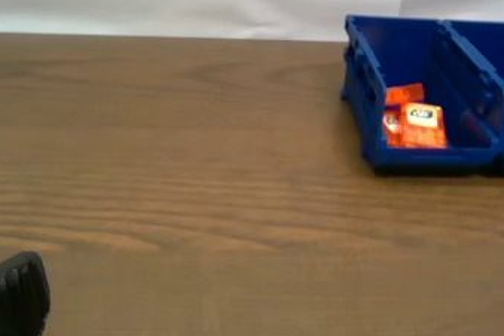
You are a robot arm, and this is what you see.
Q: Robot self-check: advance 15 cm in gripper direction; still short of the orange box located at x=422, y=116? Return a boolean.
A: True
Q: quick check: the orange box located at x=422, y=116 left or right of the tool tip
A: Right
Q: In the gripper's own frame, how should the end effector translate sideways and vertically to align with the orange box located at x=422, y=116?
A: Right by 11.2 cm, down by 11.6 cm
